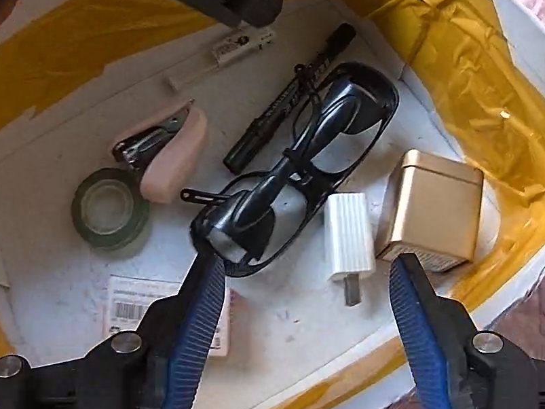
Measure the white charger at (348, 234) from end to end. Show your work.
True span: about 6.0 cm
Edges: (346, 193), (353, 305)
Span in the image = sqrt((353 - 346)^2 + (305 - 193)^2) = 112 px
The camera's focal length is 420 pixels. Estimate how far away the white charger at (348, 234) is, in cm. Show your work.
Depth = focal length * true span / span in the image = 420 * 6.0 / 112 = 22.5 cm
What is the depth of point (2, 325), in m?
0.174
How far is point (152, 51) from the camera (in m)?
0.255
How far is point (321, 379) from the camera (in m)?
0.198
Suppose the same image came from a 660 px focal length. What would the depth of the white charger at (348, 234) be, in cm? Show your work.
Depth = focal length * true span / span in the image = 660 * 6.0 / 112 = 35.4 cm
